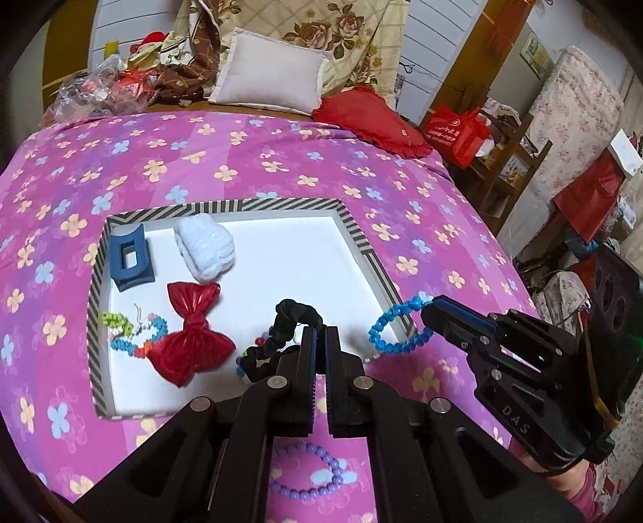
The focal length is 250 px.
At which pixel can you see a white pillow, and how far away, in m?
[269,75], 0.656 m

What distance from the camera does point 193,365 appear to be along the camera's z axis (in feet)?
0.590

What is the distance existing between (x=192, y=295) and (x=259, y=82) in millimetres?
802

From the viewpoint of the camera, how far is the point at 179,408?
0.165m

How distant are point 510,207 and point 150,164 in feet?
5.445

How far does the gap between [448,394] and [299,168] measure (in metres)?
0.452

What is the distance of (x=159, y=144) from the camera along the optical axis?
0.375 m

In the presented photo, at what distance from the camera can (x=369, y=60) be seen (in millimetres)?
719

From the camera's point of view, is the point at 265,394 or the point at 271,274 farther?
the point at 271,274

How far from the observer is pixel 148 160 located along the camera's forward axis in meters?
0.337

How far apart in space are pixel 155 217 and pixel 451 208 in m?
0.657

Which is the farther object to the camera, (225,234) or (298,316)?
(225,234)

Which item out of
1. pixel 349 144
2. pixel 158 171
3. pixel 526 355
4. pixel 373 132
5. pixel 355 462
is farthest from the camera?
pixel 373 132

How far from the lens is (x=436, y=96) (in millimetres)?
1009

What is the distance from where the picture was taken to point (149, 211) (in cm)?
23.6

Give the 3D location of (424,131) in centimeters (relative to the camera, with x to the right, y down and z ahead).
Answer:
(57.2, -77.7, 114.2)

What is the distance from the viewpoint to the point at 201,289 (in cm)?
22.2

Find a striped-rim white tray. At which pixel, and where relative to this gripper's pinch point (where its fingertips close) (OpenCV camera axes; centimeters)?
[358, 235], offset (5.0, -8.2, 20.2)

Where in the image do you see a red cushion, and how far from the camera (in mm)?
(370, 121), 681 mm

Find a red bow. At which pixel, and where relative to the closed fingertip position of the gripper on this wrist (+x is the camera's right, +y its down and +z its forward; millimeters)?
(193, 338), offset (-112, 25, 60)

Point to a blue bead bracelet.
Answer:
[392,330]

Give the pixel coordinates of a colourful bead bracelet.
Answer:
[133,330]

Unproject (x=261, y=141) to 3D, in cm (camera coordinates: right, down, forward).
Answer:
(-12.0, -25.7, 43.5)
